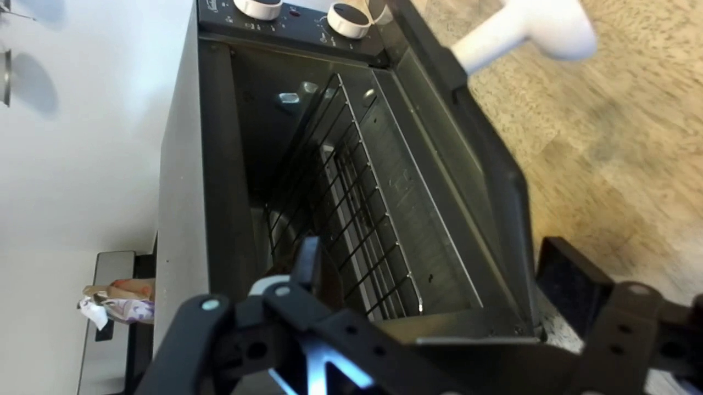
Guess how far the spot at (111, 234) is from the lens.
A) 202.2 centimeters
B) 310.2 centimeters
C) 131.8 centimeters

A)

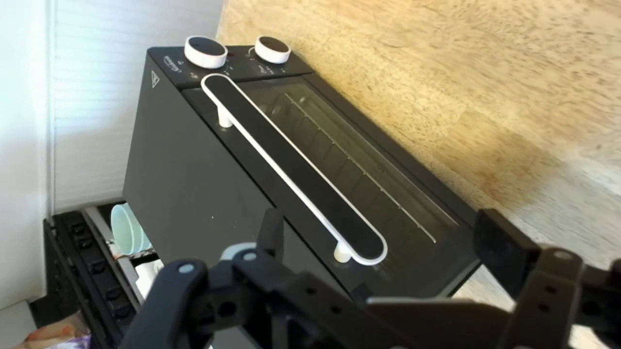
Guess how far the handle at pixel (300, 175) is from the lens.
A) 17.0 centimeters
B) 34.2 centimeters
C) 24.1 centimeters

C)

